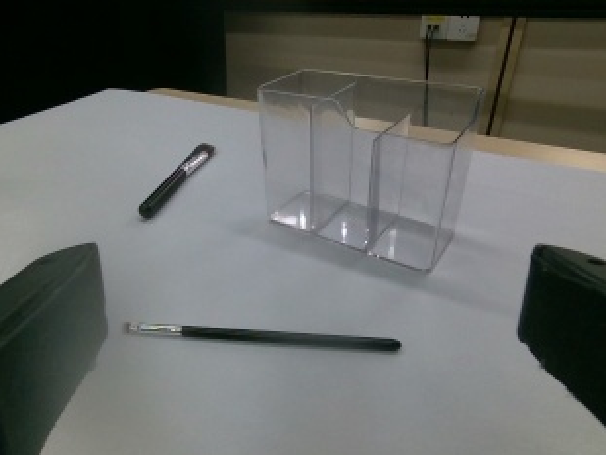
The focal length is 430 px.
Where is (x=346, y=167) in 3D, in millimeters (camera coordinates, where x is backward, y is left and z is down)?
(-262, -26, -36)

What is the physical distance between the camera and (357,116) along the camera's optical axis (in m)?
0.305

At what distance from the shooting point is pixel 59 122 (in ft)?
1.767

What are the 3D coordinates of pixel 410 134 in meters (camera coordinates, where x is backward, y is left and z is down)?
(-0.294, -0.072, -0.063)

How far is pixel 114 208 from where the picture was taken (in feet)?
1.134

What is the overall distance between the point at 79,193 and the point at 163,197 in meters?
0.092

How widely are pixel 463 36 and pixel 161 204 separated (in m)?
1.292

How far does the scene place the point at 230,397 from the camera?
195 millimetres

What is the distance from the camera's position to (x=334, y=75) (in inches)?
11.80

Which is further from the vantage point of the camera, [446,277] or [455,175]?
[446,277]

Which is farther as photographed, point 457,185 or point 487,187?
point 487,187

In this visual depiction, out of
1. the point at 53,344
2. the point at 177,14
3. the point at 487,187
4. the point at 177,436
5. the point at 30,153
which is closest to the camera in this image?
the point at 53,344

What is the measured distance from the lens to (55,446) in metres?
0.172

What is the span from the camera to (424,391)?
198 mm

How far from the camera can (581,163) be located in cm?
44.4

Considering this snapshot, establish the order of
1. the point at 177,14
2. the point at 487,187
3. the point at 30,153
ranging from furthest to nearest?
the point at 177,14, the point at 30,153, the point at 487,187

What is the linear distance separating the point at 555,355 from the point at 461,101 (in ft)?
0.707

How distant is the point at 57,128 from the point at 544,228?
54.0cm

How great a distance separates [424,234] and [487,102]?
133.7 centimetres

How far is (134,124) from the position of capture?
521 millimetres

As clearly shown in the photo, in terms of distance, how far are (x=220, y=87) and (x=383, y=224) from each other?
1.341 m

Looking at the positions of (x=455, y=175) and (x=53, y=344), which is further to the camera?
(x=455, y=175)

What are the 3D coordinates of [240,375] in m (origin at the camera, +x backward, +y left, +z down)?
(-0.205, 0.031, 0.072)
